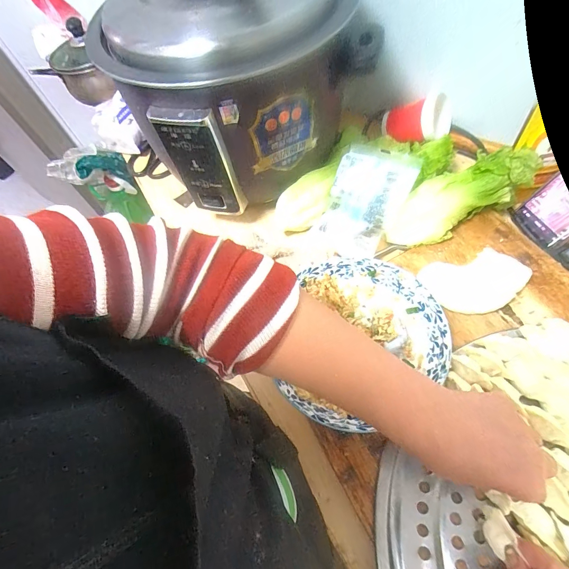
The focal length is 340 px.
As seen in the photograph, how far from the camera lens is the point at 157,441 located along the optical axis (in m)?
0.152

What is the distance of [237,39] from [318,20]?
3.74 inches

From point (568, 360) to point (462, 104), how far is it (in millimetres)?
399

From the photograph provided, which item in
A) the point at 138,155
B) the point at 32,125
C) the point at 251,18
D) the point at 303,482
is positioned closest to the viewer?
the point at 303,482

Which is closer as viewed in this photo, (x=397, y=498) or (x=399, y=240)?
(x=397, y=498)

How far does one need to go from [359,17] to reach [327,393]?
0.410 meters

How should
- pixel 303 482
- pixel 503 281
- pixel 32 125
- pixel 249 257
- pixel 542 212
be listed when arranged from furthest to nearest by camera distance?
pixel 32 125 → pixel 542 212 → pixel 503 281 → pixel 303 482 → pixel 249 257

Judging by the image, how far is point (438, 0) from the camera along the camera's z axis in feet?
1.455

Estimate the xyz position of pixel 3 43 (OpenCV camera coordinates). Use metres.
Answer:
(-0.761, -0.655, 0.932)

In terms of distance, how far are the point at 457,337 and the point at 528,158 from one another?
0.248 meters

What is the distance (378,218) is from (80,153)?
110.2cm

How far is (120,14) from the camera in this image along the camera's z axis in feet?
1.363

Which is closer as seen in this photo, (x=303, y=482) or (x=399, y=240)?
(x=303, y=482)

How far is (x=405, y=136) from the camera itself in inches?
21.74

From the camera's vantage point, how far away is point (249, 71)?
0.349 metres

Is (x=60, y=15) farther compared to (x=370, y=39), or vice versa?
(x=60, y=15)

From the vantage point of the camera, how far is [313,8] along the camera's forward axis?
1.222 feet

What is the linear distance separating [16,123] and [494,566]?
5.267 feet

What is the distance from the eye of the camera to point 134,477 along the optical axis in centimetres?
14.3

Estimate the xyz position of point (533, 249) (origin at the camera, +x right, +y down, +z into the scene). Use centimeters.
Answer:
(32.3, -4.5, 44.6)

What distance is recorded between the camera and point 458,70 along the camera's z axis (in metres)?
0.498

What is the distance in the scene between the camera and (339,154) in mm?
529

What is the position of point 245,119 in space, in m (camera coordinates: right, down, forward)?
(-0.046, -0.191, 0.399)
